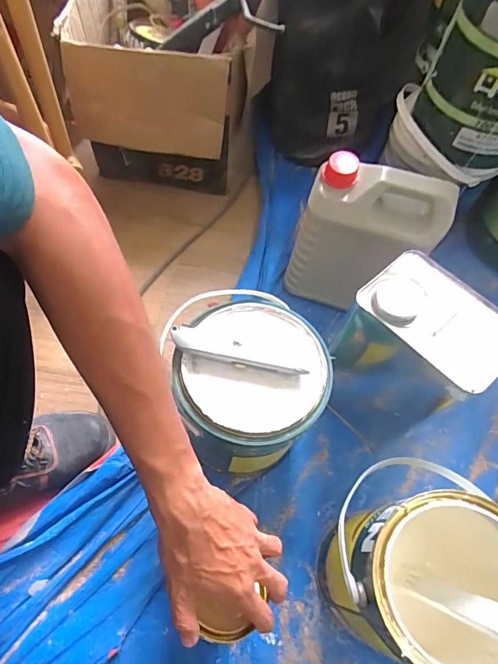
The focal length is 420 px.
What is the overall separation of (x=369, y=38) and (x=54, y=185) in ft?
2.27

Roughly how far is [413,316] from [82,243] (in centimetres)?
35.4

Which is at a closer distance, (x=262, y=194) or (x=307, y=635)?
(x=307, y=635)

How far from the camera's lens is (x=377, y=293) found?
480 millimetres

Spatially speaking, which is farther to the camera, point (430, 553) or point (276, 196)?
point (276, 196)

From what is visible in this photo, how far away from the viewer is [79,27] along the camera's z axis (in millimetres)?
724

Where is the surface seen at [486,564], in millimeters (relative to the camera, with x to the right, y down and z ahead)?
(242, 242, 443)

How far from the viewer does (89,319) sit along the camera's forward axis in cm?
24.8

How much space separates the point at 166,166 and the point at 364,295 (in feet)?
1.65

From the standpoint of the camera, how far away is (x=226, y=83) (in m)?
0.64

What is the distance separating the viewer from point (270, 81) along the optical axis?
2.694 ft

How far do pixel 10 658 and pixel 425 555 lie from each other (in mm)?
520

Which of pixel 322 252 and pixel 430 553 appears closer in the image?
pixel 430 553

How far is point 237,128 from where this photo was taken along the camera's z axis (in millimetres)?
758

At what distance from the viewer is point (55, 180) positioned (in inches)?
9.43

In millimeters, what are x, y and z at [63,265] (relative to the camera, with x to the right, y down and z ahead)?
(-107, -38, 235)

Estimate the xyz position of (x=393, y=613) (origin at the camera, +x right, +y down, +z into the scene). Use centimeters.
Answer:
(12.5, 24.9, 36.2)

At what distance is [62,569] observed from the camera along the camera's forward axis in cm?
49.7

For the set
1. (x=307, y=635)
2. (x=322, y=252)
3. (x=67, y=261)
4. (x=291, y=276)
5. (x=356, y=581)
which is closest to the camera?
(x=67, y=261)

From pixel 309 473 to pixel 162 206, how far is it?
55.7 cm

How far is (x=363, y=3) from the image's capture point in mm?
702

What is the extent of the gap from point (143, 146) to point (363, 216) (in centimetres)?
38.2

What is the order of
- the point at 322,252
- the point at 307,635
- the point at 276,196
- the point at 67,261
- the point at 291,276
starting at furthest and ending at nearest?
1. the point at 276,196
2. the point at 291,276
3. the point at 322,252
4. the point at 307,635
5. the point at 67,261
